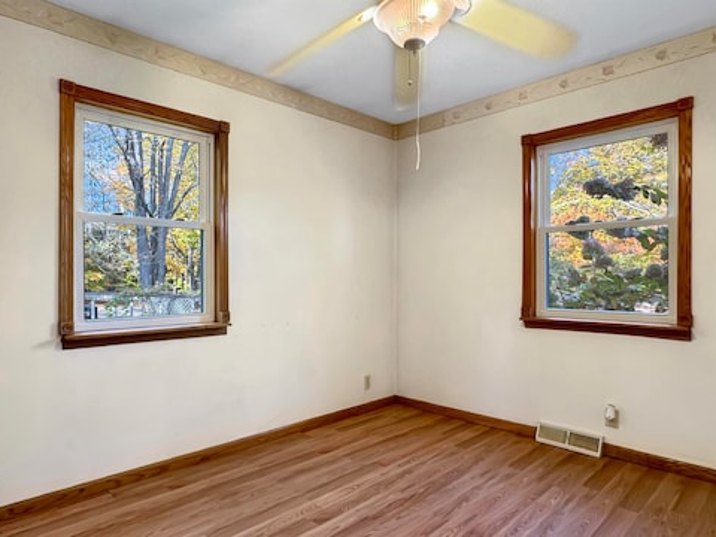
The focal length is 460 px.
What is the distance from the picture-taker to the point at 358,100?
3714 mm

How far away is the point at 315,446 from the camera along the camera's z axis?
318cm

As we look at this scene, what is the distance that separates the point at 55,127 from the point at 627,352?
11.8 feet

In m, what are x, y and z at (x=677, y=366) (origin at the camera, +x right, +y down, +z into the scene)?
(1.89, 0.58, 2.90)

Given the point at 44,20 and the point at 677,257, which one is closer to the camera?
the point at 44,20

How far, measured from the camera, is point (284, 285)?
135 inches

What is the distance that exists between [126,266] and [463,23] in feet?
7.54

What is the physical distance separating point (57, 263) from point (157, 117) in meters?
1.03

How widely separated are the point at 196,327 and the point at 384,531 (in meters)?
1.58

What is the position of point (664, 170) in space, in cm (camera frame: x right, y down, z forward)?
(189, -61, 302)

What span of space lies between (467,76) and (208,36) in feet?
5.82

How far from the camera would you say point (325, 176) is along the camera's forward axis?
3.73 meters

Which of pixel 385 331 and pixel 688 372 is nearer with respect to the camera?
pixel 688 372

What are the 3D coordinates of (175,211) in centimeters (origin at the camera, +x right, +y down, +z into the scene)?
(-117, -37, 288)

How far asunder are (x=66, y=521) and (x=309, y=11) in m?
2.81

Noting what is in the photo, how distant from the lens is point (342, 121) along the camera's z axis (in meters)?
3.85

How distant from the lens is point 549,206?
11.5 ft

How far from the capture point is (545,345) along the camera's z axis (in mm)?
3435

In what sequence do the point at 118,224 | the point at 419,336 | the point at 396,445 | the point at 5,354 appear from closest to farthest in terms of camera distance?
the point at 5,354
the point at 118,224
the point at 396,445
the point at 419,336

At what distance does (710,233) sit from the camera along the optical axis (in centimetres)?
280

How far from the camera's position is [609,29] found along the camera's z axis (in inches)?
108

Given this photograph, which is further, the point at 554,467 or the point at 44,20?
the point at 554,467

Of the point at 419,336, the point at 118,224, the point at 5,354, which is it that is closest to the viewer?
the point at 5,354
